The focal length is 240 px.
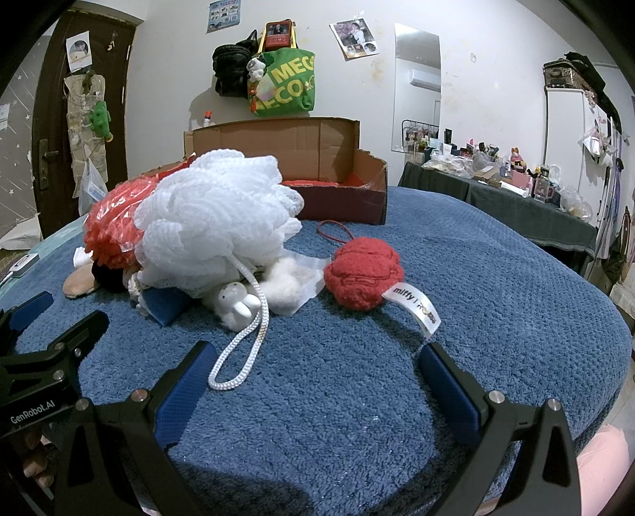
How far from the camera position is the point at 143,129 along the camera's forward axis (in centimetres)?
105.8

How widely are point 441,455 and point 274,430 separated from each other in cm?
6.1

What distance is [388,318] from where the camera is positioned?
0.129 m

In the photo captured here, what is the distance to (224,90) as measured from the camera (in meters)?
0.914

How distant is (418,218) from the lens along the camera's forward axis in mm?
301

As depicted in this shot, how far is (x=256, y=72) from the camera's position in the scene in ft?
2.690

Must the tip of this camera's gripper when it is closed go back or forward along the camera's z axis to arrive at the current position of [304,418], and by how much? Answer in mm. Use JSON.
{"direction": "back", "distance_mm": 51}

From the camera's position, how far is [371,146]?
3.930 ft

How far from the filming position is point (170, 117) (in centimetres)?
104.7

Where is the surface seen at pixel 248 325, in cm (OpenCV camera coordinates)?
(-3.4, 2.4, 11.4)

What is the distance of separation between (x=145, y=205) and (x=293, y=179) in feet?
1.357

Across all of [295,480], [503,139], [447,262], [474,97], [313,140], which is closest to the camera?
[295,480]

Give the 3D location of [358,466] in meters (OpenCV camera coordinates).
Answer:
(0.013, 0.063, 0.061)

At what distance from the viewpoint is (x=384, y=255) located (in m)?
0.136

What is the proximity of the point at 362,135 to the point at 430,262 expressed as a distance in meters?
1.247

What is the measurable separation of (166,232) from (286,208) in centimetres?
6.1

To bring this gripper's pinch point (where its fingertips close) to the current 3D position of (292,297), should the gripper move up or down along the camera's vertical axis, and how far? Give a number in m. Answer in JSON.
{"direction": "up", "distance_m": 0.025}

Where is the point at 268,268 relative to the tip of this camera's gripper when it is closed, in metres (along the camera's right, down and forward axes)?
(-0.030, -0.040, 0.009)

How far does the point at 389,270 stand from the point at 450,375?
6.6 centimetres

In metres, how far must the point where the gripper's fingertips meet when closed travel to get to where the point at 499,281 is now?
0.159

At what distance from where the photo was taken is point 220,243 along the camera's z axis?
0.095m

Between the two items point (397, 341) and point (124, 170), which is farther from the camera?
point (124, 170)

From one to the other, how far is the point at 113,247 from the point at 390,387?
0.166m

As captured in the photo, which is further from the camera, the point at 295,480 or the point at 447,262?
the point at 447,262

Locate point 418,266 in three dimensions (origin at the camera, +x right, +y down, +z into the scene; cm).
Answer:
(8.1, -0.7, 18.3)

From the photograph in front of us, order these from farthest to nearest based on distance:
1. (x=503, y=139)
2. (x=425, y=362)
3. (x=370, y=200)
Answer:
(x=503, y=139), (x=370, y=200), (x=425, y=362)

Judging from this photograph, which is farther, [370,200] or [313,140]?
[313,140]
